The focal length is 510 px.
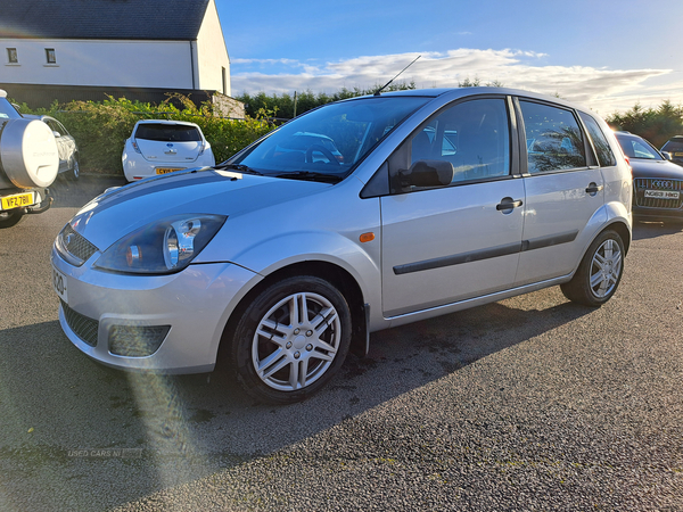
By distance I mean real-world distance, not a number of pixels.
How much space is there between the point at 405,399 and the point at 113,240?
177 cm

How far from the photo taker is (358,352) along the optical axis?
3031 millimetres

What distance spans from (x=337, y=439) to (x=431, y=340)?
1.44m

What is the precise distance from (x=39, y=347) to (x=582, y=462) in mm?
3239

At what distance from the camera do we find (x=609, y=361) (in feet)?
11.1

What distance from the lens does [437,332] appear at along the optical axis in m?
3.82

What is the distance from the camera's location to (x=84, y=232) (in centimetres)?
278

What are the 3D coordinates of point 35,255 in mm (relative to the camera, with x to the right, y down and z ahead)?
(-3384, -6, 5609)

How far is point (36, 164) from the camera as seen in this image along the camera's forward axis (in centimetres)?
579

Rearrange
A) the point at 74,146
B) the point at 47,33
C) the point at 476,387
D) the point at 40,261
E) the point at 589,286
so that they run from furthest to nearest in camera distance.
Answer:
the point at 47,33 → the point at 74,146 → the point at 40,261 → the point at 589,286 → the point at 476,387

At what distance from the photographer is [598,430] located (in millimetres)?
2545

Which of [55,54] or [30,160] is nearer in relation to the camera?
[30,160]

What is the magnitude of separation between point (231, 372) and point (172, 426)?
385 millimetres

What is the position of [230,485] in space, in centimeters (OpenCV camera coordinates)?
(-46, 95, 210)

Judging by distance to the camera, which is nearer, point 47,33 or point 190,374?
point 190,374

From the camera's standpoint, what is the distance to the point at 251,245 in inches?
97.3

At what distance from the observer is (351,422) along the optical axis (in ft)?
8.49

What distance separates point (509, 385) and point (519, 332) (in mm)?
925

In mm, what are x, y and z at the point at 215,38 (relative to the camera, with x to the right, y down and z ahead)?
(-8900, -15423, 35844)

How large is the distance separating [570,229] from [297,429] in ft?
8.58

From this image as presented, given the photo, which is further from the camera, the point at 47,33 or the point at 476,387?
the point at 47,33

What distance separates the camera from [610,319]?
164 inches

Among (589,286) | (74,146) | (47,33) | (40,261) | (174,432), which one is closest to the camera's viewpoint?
(174,432)
